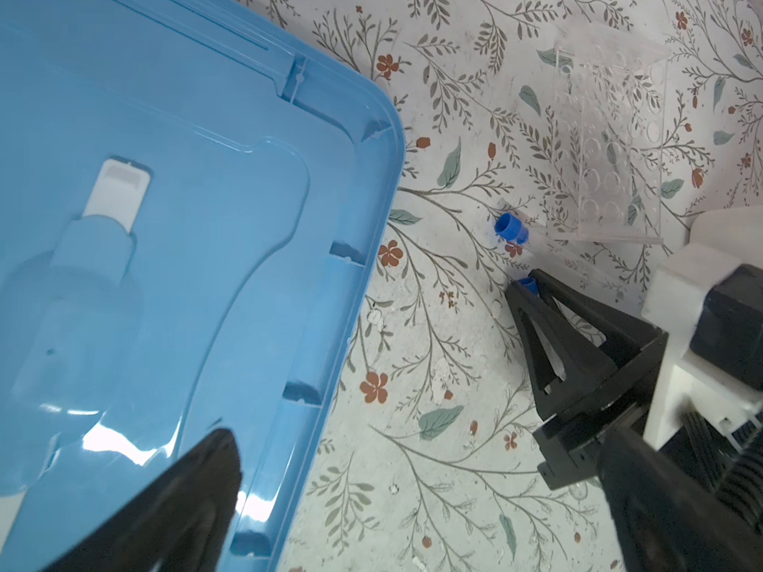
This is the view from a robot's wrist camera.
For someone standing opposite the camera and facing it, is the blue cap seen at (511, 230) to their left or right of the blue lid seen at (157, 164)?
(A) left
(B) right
A
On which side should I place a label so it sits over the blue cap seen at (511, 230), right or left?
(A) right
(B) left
A
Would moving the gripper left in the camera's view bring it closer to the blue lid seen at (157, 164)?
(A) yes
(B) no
A
